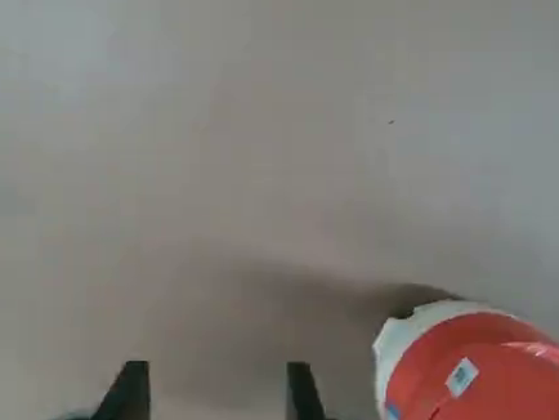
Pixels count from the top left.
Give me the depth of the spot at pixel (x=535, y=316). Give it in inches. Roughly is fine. 22in
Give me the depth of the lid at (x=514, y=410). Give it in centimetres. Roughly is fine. 34cm
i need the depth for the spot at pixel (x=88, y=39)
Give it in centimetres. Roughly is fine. 46cm
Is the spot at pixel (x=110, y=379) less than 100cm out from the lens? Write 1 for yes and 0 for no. 1
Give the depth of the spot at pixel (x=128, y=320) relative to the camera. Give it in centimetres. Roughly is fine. 51cm
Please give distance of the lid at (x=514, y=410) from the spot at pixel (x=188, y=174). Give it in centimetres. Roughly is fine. 34cm
